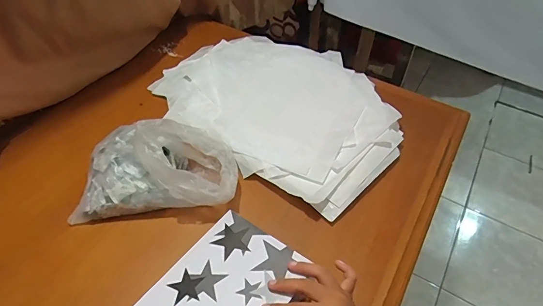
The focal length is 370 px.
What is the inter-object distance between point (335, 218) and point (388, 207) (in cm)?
10.5

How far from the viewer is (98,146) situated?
630mm

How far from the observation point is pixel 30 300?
1.744ft

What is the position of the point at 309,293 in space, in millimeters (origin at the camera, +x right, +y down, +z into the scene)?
(42, 156, 409)

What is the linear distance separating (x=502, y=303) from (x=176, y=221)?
1.284 m

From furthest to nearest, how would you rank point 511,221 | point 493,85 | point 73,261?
point 493,85 > point 511,221 > point 73,261

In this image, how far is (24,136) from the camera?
760 millimetres

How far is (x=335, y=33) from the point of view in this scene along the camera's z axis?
1729 millimetres

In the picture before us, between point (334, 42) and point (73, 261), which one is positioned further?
point (334, 42)

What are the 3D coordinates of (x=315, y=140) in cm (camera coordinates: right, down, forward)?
(8.5, -2.5, 71.0)

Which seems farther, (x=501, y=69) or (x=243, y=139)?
(x=501, y=69)

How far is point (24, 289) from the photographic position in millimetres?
544

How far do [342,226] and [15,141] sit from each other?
0.674m

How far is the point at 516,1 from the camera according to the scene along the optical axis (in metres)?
0.850

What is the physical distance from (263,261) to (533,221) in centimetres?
152.2

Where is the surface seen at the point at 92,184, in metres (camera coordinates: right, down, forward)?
(-0.299, 0.053, 0.614)

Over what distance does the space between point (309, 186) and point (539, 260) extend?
4.200ft

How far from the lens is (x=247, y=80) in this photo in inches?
31.83

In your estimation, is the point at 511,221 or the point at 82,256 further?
the point at 511,221

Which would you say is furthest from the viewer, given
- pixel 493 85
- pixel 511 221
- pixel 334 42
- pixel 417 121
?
pixel 493 85

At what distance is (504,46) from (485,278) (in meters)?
0.858

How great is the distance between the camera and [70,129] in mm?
775

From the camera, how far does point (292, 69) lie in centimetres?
84.8
